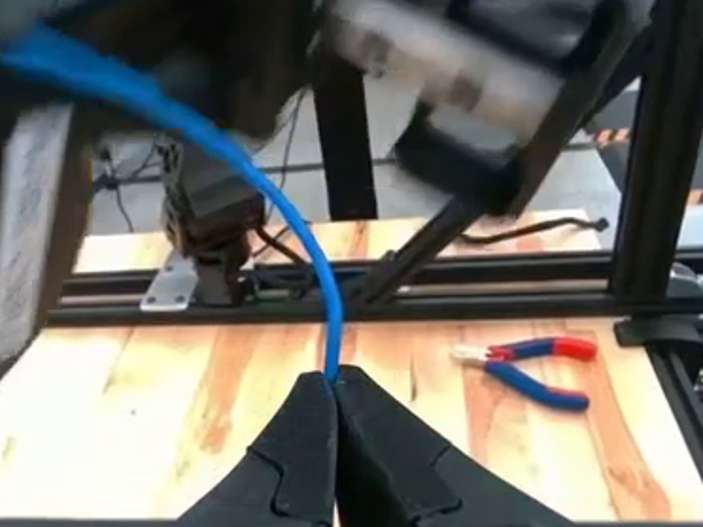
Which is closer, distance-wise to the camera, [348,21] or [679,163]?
[348,21]

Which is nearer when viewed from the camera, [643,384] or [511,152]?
[511,152]

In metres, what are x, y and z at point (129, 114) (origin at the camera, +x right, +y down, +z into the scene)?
(-0.043, -0.029, 0.116)

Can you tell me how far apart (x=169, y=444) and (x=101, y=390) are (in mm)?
102

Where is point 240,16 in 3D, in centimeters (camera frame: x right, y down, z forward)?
(-2.2, -5.0, 12.3)

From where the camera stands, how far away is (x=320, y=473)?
0.215ft

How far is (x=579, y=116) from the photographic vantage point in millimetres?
130

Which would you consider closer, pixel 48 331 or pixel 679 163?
pixel 679 163

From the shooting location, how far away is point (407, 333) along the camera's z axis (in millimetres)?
541

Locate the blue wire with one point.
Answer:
(329, 356)

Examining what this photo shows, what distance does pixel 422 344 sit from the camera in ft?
1.731

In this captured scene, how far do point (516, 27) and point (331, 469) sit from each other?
9.5 cm

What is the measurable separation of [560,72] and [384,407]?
7.8cm

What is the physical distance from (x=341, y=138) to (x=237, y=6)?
32.41 inches

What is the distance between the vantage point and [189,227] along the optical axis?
51.6 cm

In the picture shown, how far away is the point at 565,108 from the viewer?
0.421 ft

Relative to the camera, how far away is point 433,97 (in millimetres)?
136

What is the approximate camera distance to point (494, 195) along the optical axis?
5.76 inches
